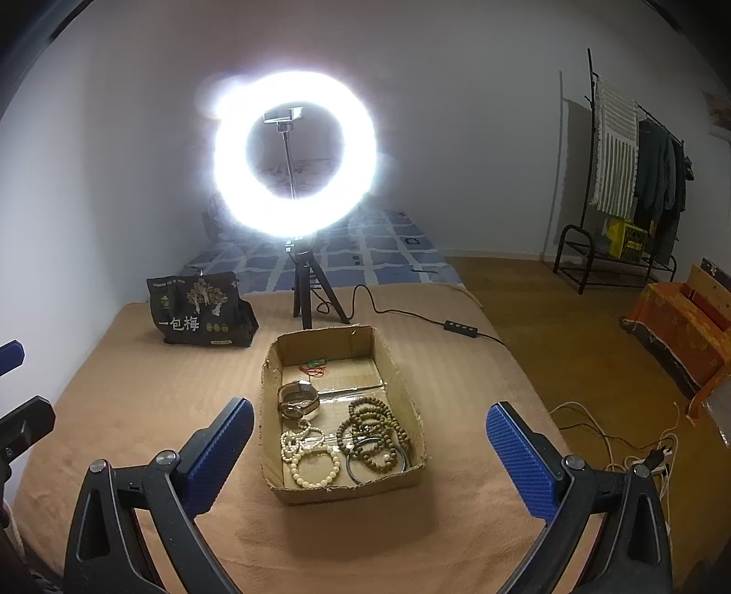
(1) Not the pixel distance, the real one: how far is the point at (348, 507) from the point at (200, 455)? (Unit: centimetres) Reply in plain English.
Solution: They're about 25.9 centimeters apart.
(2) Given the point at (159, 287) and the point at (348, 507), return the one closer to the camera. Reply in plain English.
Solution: Going with the point at (348, 507).
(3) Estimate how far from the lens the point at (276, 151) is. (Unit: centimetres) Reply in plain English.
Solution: Somewhere near 126.8 centimeters.
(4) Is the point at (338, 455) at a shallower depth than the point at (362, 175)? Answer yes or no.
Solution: yes
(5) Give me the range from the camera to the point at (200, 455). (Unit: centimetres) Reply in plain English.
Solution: Maybe 6.8 centimeters.
